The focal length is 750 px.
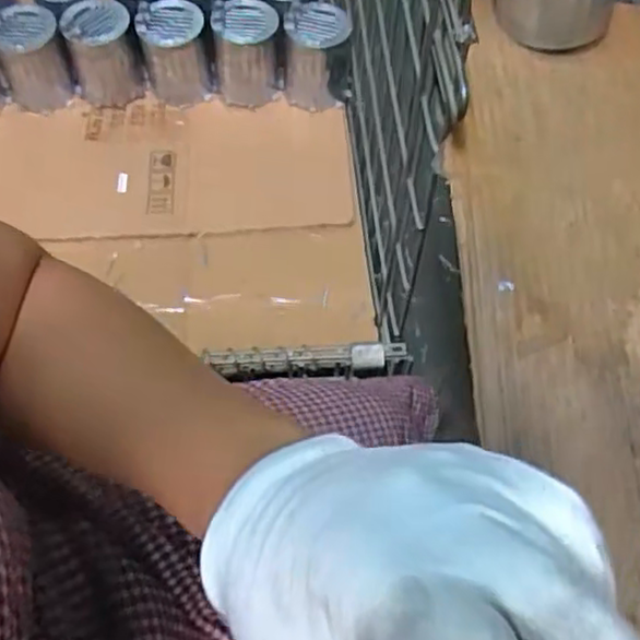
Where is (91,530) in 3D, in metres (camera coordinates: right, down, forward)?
(-0.136, 0.124, 0.459)

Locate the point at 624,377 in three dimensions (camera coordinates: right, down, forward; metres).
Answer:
(0.174, 0.032, 0.429)

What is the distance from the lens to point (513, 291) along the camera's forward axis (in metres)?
0.448

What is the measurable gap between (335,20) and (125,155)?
33.5 cm

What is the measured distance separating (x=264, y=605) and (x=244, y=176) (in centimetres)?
83.3

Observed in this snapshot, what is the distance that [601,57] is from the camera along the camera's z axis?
1.801 feet

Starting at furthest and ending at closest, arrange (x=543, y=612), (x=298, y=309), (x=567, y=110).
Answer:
(x=298, y=309) → (x=567, y=110) → (x=543, y=612)

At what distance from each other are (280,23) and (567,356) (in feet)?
2.257

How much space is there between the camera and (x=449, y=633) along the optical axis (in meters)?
0.169

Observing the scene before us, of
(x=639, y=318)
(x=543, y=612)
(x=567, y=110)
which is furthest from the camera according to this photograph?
(x=567, y=110)

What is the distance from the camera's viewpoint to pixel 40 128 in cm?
101.3

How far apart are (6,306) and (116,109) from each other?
76.9 cm

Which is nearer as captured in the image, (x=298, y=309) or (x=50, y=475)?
(x=50, y=475)

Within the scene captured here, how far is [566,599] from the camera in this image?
0.188 m

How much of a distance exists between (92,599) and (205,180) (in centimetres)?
67.8

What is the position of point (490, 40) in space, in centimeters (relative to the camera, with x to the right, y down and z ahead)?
(13.4, -22.0, 56.9)

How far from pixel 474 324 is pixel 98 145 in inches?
27.89

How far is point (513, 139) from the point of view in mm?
505

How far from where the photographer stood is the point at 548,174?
491 mm

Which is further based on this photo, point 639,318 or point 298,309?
point 298,309

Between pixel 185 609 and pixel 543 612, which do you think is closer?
pixel 543 612

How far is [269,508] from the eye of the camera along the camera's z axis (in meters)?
0.231

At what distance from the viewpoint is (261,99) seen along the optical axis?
103.6 centimetres
